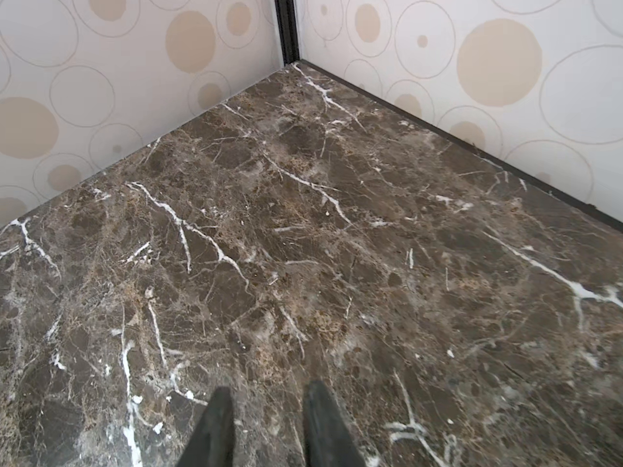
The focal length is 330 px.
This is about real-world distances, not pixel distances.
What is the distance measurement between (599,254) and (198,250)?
463mm

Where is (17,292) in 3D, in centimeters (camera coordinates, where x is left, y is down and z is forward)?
(42.0, 7.9, 42.0)

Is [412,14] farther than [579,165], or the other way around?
[412,14]

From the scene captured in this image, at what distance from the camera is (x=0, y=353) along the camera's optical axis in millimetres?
372

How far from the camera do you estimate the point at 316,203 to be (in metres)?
0.47

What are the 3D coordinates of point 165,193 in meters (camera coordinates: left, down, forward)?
(0.241, -0.062, 0.506)

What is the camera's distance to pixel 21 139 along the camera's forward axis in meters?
0.50

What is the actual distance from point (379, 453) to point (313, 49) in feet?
2.24

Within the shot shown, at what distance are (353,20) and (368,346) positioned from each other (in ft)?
1.70

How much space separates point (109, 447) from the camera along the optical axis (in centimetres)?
31.3

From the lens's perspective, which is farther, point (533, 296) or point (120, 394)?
point (533, 296)

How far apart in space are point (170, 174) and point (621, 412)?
59.0 cm

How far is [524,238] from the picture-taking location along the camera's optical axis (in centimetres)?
41.3

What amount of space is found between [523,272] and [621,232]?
0.12 m

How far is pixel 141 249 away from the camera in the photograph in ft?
1.46

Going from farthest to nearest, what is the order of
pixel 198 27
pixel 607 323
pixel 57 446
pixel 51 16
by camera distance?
pixel 198 27 → pixel 51 16 → pixel 607 323 → pixel 57 446

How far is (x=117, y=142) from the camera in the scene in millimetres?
608

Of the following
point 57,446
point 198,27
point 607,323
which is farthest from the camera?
point 198,27

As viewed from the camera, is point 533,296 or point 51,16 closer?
point 533,296

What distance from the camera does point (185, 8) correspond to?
21.90 inches

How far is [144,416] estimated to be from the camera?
1.069 ft

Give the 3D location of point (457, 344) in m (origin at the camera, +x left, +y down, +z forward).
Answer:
(-0.140, 0.101, 0.351)

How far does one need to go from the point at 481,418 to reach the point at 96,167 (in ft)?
2.32
